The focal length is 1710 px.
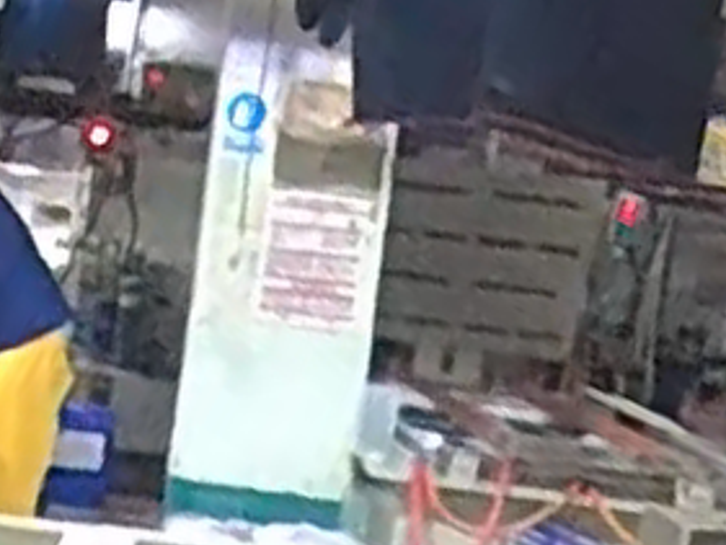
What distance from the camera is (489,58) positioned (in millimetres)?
1331

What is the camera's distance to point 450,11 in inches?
51.43

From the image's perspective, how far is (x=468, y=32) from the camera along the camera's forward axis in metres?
1.319

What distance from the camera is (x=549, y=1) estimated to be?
4.282 ft

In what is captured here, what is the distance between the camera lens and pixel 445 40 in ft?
4.330
